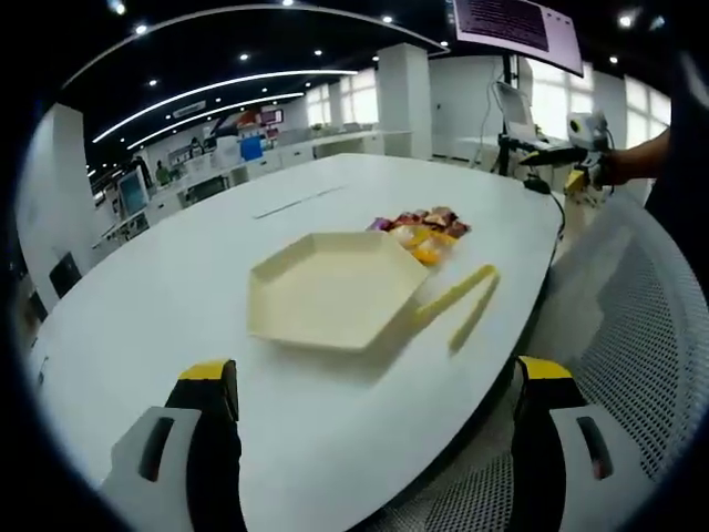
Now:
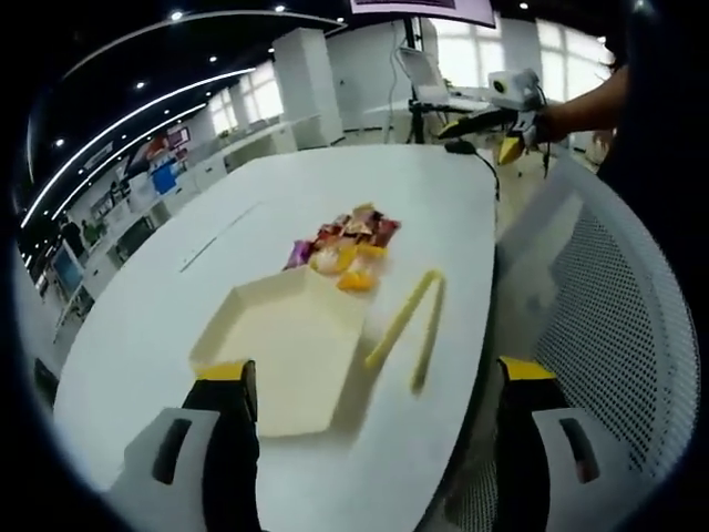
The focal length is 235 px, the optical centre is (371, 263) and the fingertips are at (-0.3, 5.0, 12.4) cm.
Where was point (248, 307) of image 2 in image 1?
[319, 252]
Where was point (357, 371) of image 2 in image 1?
[404, 318]
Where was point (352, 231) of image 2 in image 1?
[430, 220]
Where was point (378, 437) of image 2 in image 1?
[405, 380]
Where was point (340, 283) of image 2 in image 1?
[411, 253]
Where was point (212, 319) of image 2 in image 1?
[283, 249]
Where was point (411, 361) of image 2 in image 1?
[455, 327]
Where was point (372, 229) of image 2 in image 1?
[447, 224]
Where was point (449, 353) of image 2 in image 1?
[489, 330]
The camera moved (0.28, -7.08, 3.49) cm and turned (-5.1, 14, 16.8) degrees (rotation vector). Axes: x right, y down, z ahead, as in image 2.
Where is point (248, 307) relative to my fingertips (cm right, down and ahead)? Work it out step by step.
In image 1: (319, 252)
Lens distortion: too large to triangulate
Depth ≈ 28.9 cm
Right of the camera ≈ -16.9 cm
Down from the camera ≈ 6.0 cm
From the fingertips = (right, down, depth) - fingertips = (-16.9, 6.0, 28.9) - (-0.3, 5.0, 12.4) = (-16.6, 1.0, 16.5) cm
Between the fingers? no
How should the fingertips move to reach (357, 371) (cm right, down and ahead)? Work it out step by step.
In image 1: (404, 318)
Lens distortion: too large to triangulate
Depth ≈ 21.5 cm
Right of the camera ≈ -1.4 cm
Down from the camera ≈ 10.7 cm
From the fingertips = (right, down, depth) - fingertips = (-1.4, 10.7, 21.5) - (-0.3, 5.0, 12.4) = (-1.1, 5.7, 9.1) cm
Between the fingers? no
